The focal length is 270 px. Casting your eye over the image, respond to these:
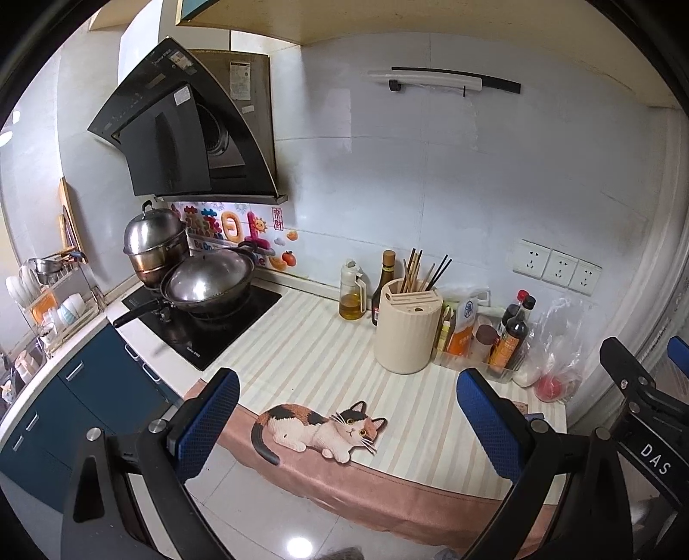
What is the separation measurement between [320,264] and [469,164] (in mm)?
556

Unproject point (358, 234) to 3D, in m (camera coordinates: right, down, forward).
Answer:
(0.032, -0.163, 0.753)

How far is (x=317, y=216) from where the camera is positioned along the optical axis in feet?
2.546

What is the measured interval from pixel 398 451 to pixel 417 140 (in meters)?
0.700

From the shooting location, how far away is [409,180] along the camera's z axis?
60.1 centimetres

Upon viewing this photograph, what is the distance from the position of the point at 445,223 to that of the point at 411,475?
59.1 centimetres

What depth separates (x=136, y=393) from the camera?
99.2 cm

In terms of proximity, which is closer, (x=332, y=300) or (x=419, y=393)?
(x=419, y=393)

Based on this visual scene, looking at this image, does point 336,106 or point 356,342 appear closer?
point 336,106

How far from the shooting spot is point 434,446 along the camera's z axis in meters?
0.490

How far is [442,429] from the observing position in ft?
1.721

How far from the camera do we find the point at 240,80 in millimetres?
477

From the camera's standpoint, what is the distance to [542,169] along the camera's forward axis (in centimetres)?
43.2

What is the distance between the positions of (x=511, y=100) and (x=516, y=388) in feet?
2.380

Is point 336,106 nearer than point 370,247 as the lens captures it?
Yes

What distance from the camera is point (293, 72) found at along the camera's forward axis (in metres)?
0.532

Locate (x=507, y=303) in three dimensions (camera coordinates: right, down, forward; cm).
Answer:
(45.3, 3.6, 65.5)
